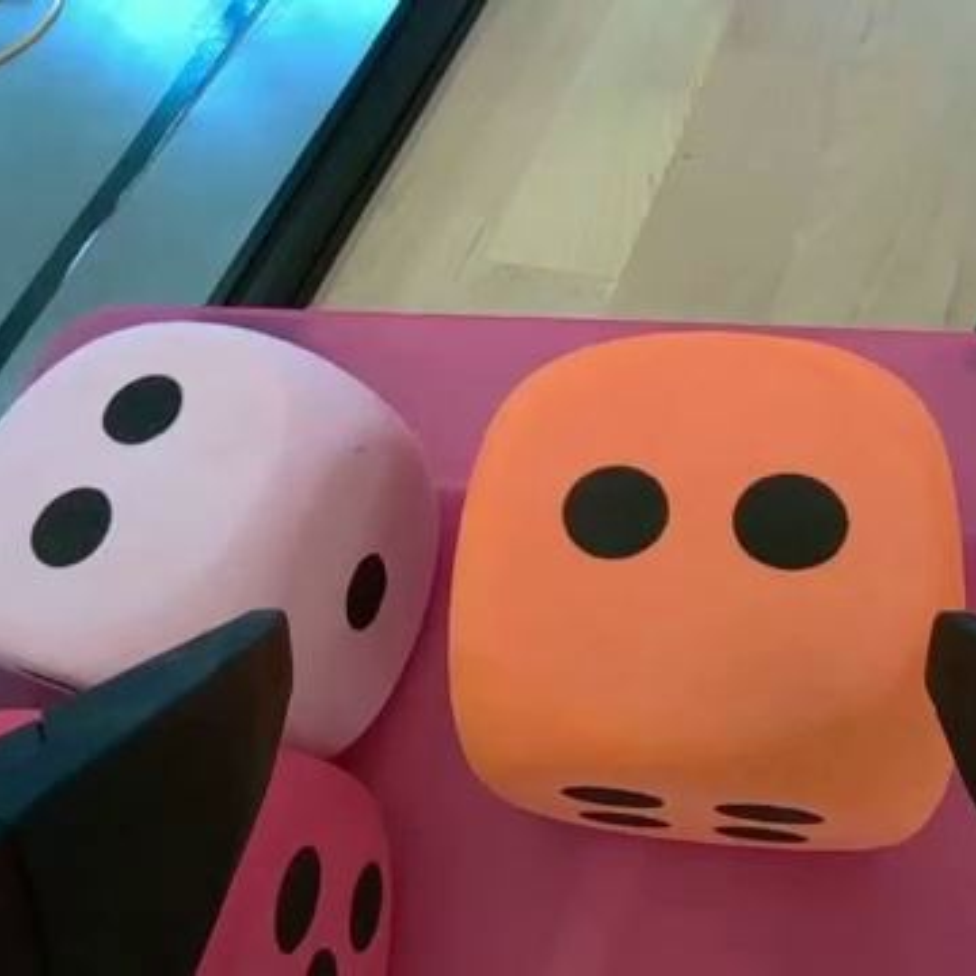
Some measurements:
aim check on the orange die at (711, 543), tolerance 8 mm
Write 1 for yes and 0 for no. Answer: 0
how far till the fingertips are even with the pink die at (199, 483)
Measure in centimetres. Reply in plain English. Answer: The approach-axis offset between the TCP and the pink die at (199, 483) is 6.0 cm.
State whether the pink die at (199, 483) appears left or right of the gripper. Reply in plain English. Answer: The side of the gripper that the pink die at (199, 483) is on is the left.
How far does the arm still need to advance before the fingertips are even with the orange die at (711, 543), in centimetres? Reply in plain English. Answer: The fingertips would draw even with the orange die at (711, 543) after a forward move of 3.0 cm.
